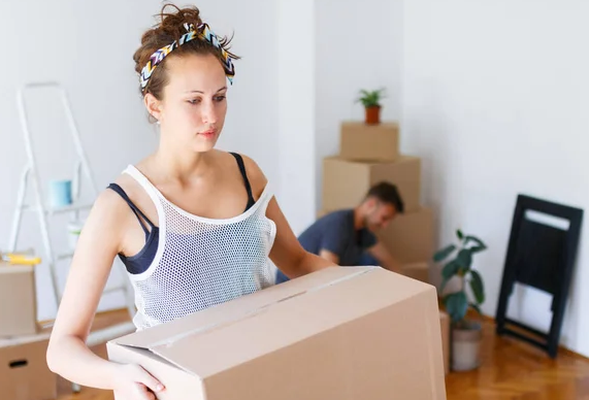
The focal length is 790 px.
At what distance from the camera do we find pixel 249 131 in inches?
181

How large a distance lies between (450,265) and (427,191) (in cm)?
89

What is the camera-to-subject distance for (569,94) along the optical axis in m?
3.60

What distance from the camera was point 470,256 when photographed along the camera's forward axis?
12.0ft

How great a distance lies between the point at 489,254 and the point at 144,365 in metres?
3.32

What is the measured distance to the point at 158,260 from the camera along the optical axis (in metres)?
1.38

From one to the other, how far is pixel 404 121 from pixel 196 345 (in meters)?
3.64

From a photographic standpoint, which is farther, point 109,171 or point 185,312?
point 109,171

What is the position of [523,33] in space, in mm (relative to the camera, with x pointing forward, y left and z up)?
(3802, -1103, 803)

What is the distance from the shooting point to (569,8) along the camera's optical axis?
140 inches

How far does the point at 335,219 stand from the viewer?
135 inches

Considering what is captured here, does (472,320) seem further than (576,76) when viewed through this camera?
Yes

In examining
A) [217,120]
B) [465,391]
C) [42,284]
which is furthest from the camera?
[42,284]

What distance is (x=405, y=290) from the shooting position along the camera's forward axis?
4.32 feet

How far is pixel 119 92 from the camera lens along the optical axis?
422cm

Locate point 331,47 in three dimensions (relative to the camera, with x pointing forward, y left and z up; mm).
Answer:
(4292, -202, 827)

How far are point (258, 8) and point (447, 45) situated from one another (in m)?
1.10

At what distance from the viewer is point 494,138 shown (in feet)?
13.2

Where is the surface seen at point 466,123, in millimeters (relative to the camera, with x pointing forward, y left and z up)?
(4181, -912, 407)

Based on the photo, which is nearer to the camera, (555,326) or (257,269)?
(257,269)

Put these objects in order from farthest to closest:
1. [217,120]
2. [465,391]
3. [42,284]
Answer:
1. [42,284]
2. [465,391]
3. [217,120]

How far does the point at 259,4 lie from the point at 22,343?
232cm

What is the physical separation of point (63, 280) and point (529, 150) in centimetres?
254
